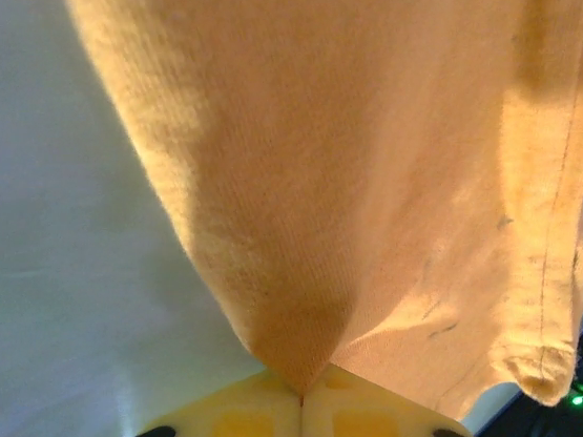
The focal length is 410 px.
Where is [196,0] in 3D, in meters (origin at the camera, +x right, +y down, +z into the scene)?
(-0.011, -0.026, 0.050)

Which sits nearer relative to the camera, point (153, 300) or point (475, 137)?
point (153, 300)

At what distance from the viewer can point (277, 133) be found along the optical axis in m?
0.063

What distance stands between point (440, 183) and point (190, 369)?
2.54 inches

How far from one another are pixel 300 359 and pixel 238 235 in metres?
0.032

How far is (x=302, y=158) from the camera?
0.218 ft

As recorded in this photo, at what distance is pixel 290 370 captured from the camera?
8.2 cm

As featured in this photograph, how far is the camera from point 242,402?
7.1 cm

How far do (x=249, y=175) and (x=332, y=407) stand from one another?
4.1cm

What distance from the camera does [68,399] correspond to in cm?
6.1

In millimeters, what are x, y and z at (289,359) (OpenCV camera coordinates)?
(0, 28, 81)

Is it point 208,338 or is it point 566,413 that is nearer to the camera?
point 208,338

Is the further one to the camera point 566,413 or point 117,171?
point 566,413

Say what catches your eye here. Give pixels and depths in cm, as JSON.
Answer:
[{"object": "small green light", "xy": [577, 398], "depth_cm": 22.4}, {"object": "mustard t-shirt", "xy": [359, 167], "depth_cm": 7.2}]

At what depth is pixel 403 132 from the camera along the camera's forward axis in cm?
7.6

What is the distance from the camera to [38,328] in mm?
54

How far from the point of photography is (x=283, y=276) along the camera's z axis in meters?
0.073

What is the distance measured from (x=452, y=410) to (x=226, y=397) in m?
0.106
